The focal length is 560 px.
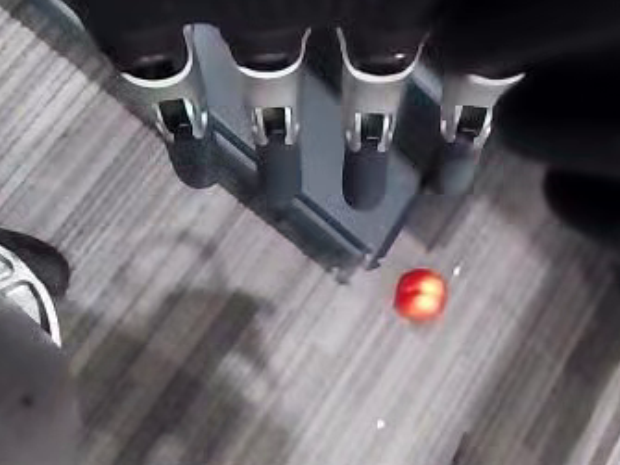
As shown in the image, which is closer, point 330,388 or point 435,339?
point 330,388

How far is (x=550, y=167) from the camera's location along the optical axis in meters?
0.08

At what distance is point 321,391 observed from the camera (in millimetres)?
618

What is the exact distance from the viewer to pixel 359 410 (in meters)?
0.63

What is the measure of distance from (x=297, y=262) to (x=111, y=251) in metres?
0.19

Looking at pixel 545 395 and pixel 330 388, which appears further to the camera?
pixel 545 395

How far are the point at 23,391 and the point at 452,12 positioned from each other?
0.16m

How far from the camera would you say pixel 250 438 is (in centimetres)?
58.6

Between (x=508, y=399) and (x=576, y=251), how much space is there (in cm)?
22.4

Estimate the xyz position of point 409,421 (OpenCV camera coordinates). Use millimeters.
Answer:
(121, 225, 645)

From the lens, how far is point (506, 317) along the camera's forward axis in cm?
70.6

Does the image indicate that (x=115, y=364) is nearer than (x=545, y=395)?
Yes

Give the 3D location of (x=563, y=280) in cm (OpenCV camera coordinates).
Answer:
(34.2, 6.4, 74.2)

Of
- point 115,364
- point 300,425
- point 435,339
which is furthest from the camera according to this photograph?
point 435,339

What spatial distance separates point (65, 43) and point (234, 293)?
0.929 ft

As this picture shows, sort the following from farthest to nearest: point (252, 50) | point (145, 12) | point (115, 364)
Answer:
point (115, 364)
point (252, 50)
point (145, 12)

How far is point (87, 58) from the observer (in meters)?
0.60

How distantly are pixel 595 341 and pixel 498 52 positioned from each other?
0.79 metres

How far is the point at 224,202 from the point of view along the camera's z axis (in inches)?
24.28

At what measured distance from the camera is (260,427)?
23.27 inches

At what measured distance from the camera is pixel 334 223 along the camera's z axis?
491 millimetres

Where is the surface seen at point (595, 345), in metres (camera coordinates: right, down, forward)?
(0.394, 0.154, 0.745)
